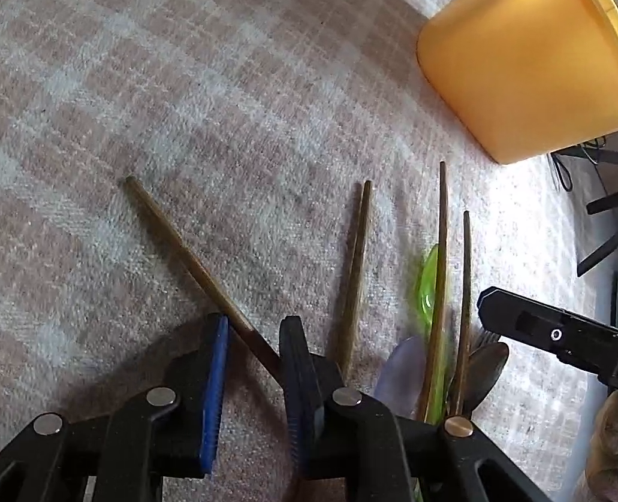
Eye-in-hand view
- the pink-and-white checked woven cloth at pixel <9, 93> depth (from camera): 3.6 inches
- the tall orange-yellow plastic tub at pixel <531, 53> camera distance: 6.3 inches
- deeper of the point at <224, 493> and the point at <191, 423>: The point at <224, 493>
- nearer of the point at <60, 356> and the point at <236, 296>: The point at <60, 356>
